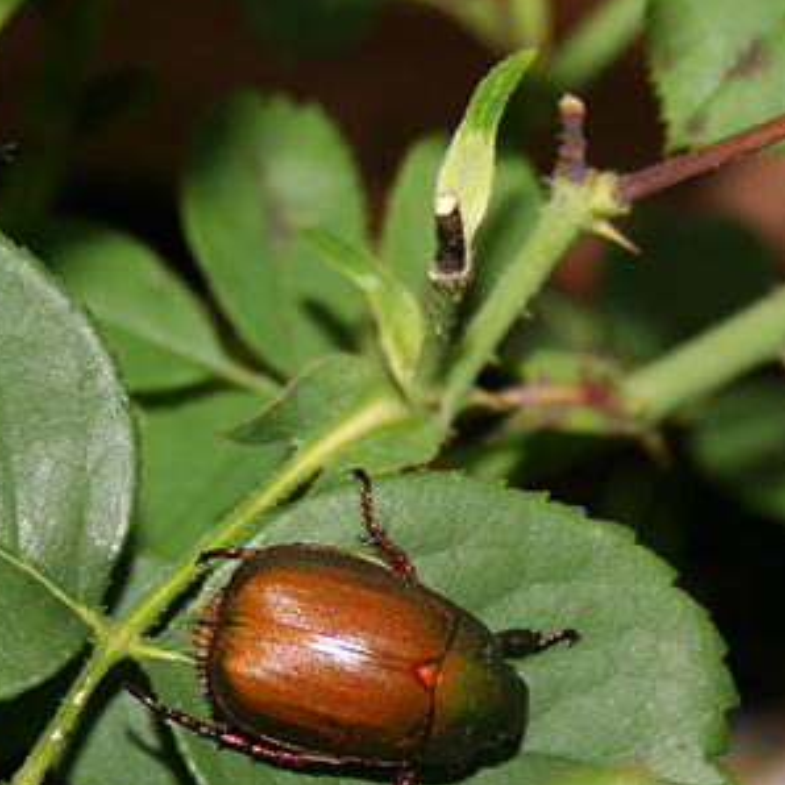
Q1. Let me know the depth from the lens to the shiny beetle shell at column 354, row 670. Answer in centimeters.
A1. 9.8

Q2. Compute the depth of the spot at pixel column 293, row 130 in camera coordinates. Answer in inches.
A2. 5.0

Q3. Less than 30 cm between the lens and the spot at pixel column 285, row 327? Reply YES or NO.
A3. YES

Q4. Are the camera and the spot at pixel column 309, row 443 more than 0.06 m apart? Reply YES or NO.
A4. YES

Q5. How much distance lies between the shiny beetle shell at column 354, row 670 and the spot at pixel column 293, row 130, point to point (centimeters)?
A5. 4.1

